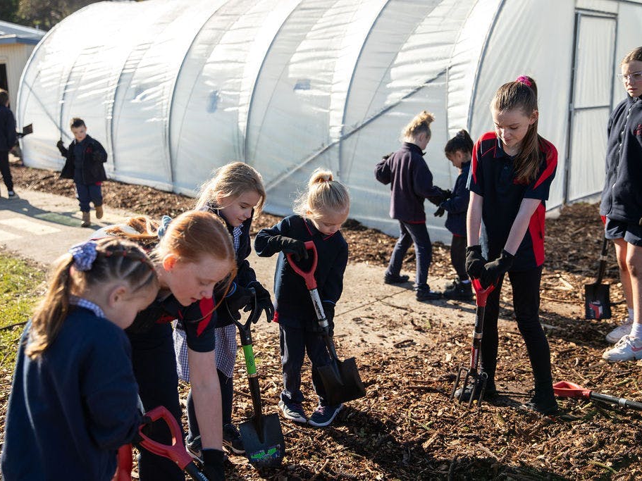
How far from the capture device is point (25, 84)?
14.5 metres

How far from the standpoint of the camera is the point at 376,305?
239 inches

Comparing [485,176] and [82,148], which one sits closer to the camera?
[485,176]

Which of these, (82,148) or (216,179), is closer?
(216,179)

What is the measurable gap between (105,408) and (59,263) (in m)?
0.49

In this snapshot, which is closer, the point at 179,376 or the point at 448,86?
the point at 179,376

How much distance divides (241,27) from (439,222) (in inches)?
212

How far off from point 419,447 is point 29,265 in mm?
5379

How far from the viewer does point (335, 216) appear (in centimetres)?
370

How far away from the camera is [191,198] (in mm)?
11111

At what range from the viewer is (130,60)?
12474 millimetres

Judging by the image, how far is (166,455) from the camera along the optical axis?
2.43 m

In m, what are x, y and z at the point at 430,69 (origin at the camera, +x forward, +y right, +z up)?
(8.18, 1.39, 2.17)

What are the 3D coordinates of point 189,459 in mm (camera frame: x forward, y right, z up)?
(2433, -498, -832)

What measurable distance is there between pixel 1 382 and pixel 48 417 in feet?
9.09

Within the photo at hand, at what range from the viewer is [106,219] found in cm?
982

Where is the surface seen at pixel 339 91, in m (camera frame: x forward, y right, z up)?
(9.04, 0.26, 2.10)

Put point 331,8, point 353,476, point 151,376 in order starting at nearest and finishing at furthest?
point 151,376
point 353,476
point 331,8

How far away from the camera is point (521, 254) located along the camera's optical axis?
3.86 metres

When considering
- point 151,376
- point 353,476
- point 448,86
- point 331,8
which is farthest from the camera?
point 331,8

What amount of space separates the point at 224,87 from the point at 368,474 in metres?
8.37

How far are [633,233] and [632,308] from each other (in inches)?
30.5

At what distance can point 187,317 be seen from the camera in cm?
275
